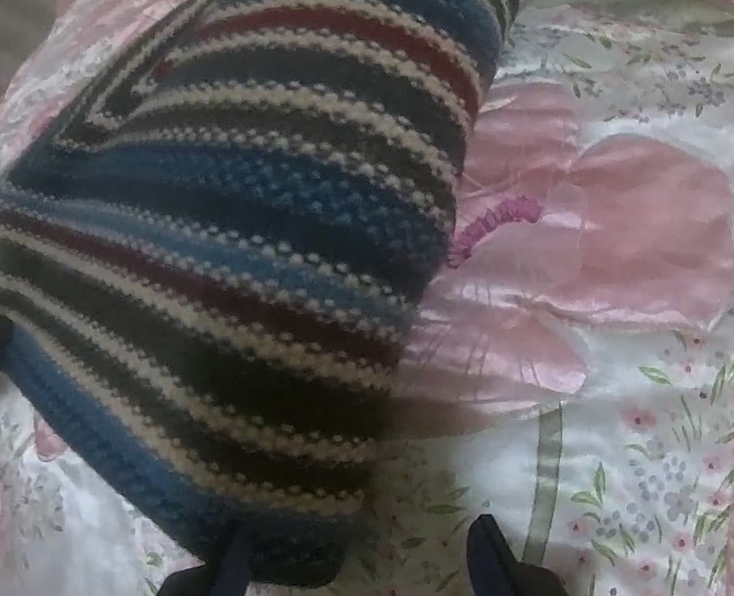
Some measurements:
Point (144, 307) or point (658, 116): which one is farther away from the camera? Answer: It would be point (658, 116).
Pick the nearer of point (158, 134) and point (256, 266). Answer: Point (256, 266), by the look of it.
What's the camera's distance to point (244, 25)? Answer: About 14.9 centimeters.
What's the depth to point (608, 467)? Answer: Somewhere near 12.9 centimeters.
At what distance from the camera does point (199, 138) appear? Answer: Looks like 14.2 centimeters.
